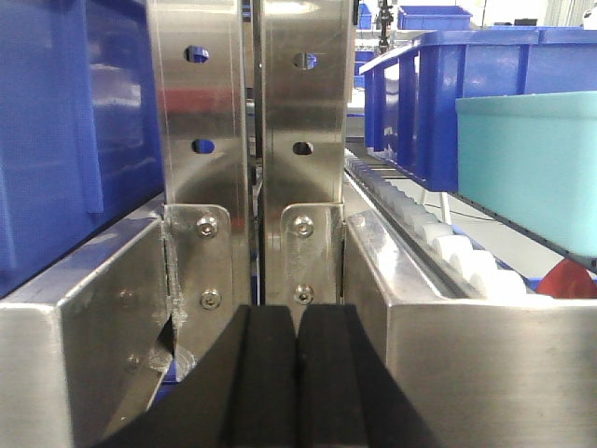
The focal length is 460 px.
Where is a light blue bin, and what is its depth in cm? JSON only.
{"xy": [527, 147], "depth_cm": 36.4}
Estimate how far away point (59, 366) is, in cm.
15.2
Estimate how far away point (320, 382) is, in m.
0.076
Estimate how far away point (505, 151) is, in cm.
41.1
